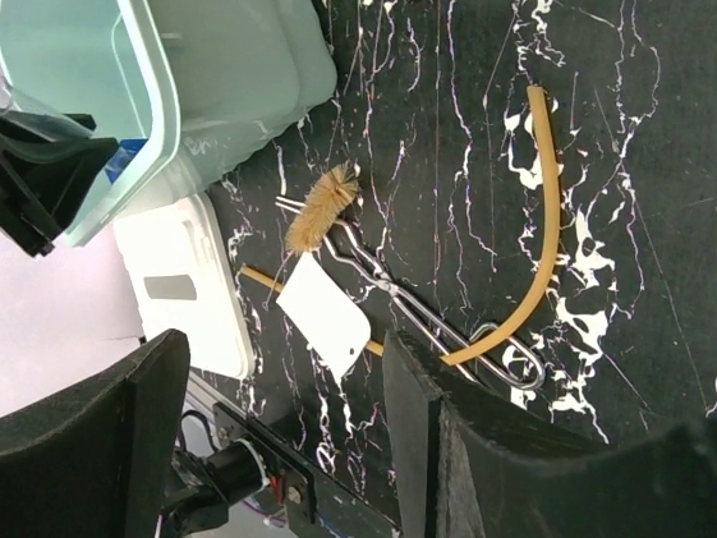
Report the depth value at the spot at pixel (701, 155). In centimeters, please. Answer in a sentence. The spot at pixel (701, 155) appears at a camera distance of 23.9 centimeters.
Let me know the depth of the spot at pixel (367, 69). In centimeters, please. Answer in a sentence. Relative to the camera, the spot at pixel (367, 69) sits at a depth of 35.8 centimeters.
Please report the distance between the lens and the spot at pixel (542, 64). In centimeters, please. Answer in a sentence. The spot at pixel (542, 64) appears at a camera distance of 27.6 centimeters.
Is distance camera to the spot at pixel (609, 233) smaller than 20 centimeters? No
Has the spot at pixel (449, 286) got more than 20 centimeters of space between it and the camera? Yes
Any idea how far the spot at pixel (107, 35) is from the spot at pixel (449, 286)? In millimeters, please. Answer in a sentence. The distance from the spot at pixel (107, 35) to the spot at pixel (449, 286) is 371 millimeters.
